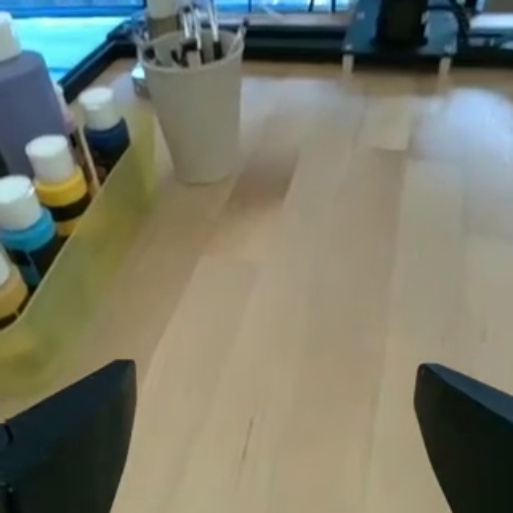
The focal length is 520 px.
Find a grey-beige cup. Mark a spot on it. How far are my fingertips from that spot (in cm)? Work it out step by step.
Where the fingertips would meet: pixel (274, 384), depth ≈ 11.0 cm
Grey-beige cup: pixel (194, 93), depth ≈ 39.6 cm
Forward = object depth − fingertip depth = 39.6 − 11.0 = 28.6 cm
Right of the fingertips ≈ -3.4 cm
Down from the fingertips ≈ -17.2 cm
Distance = √(forward² + right² + down²) = √(28.6² + (-3.4)² + (-17.2)²) = 33.5 cm
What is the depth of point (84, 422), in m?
0.078
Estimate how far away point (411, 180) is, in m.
0.441
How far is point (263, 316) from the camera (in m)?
0.347
